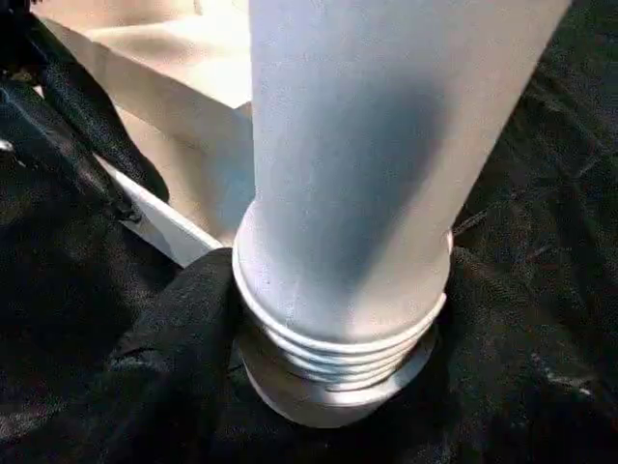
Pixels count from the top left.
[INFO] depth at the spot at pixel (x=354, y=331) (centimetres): 7.6
